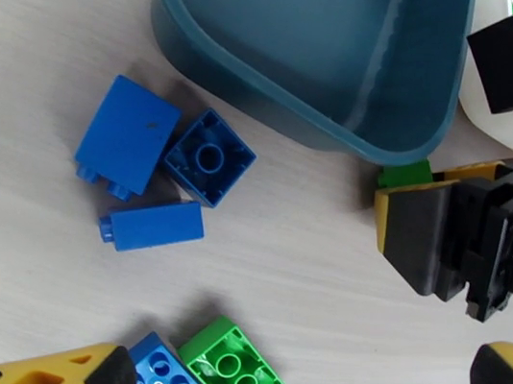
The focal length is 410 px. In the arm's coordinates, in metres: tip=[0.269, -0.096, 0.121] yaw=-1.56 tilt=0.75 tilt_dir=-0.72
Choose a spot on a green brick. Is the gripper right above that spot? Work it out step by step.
Green brick: at (223, 359)
Going straight down, the gripper lands at: (167, 294)
Gap right in the picture ≈ 0.023 m
Gap up in the picture ≈ -0.033 m
Picture right, in the arm's axes = (cos(yaw), sin(yaw)) = (cos(-1.56), sin(-1.56)) = (0.011, -1.000)
Picture up, in the arm's axes = (-sin(yaw), cos(yaw)) = (1.000, 0.011)
Move = gap right · picture right + gap up · picture up = 0.023 · (0.011, -1.000) + (-0.033) · (1.000, 0.011) = (-0.033, -0.023) m
Goal = tip + move = (0.269, -0.096) + (-0.033, -0.023) = (0.236, -0.119) m
Distance to move = √((-0.033)² + (-0.023)²) = 0.040 m
Lined up (within 0.02 m)? 0.040 ≥ 0.02, so no
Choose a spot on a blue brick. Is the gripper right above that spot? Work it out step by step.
Blue brick: at (124, 142)
Going straight down, the gripper lands at: (167, 294)
Gap right in the picture ≈ -0.027 m
Gap up in the picture ≈ 0.067 m
Picture right, in the arm's axes = (cos(yaw), sin(yaw)) = (cos(-1.56), sin(-1.56)) = (0.011, -1.000)
Picture up, in the arm's axes = (-sin(yaw), cos(yaw)) = (1.000, 0.011)
Move = gap right · picture right + gap up · picture up = -0.027 · (0.011, -1.000) + 0.067 · (1.000, 0.011) = (0.067, 0.028) m
Goal = tip + move = (0.269, -0.096) + (0.067, 0.028) = (0.336, -0.068) m
Distance to move = √(0.067² + 0.028²) = 0.073 m
Lined up (within 0.02 m)? 0.073 ≥ 0.02, so no
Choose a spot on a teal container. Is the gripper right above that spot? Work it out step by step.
Teal container: at (321, 14)
Going straight down, the gripper lands at: (167, 294)
Gap right in the picture ≈ 0.087 m
Gap up in the picture ≈ 0.161 m
Picture right, in the arm's axes = (cos(yaw), sin(yaw)) = (cos(-1.56), sin(-1.56)) = (0.011, -1.000)
Picture up, in the arm's axes = (-sin(yaw), cos(yaw)) = (1.000, 0.011)
Move = gap right · picture right + gap up · picture up = 0.087 · (0.011, -1.000) + 0.161 · (1.000, 0.011) = (0.162, -0.085) m
Goal = tip + move = (0.269, -0.096) + (0.162, -0.085) = (0.431, -0.181) m
Distance to move = √(0.162² + (-0.085)²) = 0.183 m
Lined up (within 0.02 m)? 0.183 ≥ 0.02, so no
